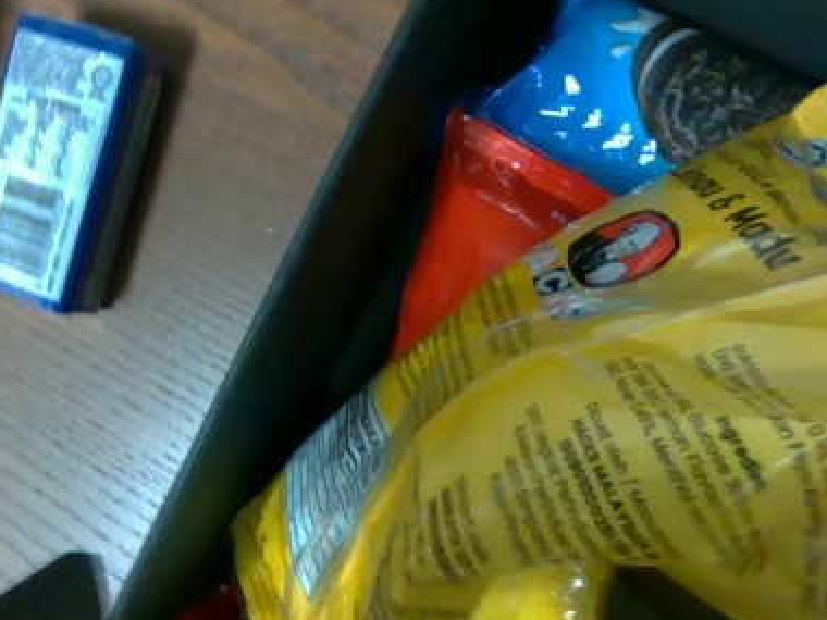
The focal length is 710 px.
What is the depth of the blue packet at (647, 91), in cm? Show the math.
Actual size ≈ 3.3 cm
Opposite edges: (595, 182), (684, 27)
Size in the image = √((684 - 595)² + (182 - 27)²) = 179 px
Distance from the camera = focal length × actual size / size in the image = 710 × 3.3 / 179 = 13.1 cm
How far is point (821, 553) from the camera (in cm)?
7.7
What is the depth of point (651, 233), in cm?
10.3
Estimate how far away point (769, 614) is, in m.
0.080
